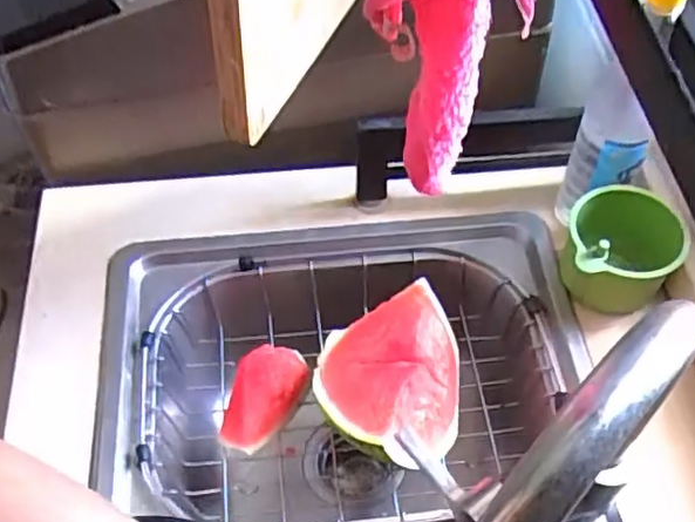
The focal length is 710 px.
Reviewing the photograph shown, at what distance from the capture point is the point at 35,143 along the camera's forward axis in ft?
2.468

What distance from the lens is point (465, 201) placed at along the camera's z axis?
753 millimetres

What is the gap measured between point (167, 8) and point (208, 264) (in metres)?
0.224

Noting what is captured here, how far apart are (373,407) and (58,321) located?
305 millimetres

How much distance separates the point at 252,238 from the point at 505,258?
254 mm

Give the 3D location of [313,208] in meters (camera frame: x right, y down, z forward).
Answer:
(-0.032, -0.048, 0.744)

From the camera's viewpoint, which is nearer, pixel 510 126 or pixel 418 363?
pixel 418 363

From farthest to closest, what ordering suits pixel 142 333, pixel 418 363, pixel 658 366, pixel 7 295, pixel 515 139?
pixel 7 295 > pixel 515 139 > pixel 142 333 > pixel 418 363 > pixel 658 366

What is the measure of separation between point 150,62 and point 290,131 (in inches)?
6.33

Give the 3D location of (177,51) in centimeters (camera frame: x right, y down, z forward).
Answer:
(-15.2, -18.4, 70.4)

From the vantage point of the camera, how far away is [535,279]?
28.38 inches

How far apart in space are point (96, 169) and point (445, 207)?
0.363 meters

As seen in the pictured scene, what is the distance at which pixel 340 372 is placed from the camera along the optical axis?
608mm

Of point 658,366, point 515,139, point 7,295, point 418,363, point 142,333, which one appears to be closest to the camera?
point 658,366

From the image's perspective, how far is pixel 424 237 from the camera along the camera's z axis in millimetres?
714

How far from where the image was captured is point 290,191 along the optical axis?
0.765 metres

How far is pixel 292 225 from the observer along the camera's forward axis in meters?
0.726

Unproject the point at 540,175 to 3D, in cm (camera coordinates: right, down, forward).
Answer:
(20.3, -8.4, 74.9)

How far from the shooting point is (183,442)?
2.053 ft

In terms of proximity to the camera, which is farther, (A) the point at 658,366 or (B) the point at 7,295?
(B) the point at 7,295

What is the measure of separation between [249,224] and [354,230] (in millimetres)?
105

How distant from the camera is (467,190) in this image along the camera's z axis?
2.506 feet

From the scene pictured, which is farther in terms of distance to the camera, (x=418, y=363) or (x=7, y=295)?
(x=7, y=295)
